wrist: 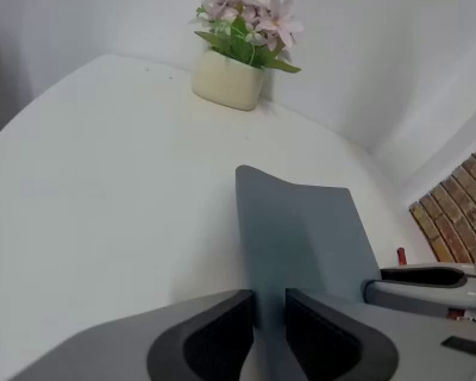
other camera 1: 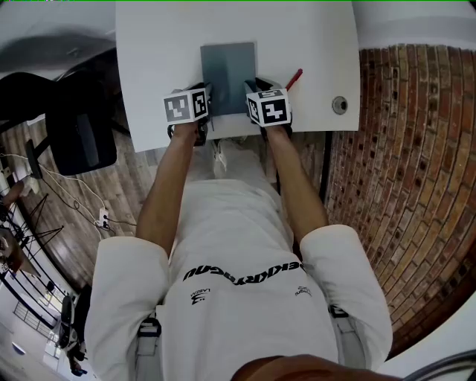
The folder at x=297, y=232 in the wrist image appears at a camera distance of 14.7cm.
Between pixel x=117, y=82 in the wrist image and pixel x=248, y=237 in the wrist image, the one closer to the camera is pixel x=248, y=237 in the wrist image.
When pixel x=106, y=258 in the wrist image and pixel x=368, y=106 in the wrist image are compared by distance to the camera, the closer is pixel x=106, y=258 in the wrist image.
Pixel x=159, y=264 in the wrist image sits 11.3cm from the camera.
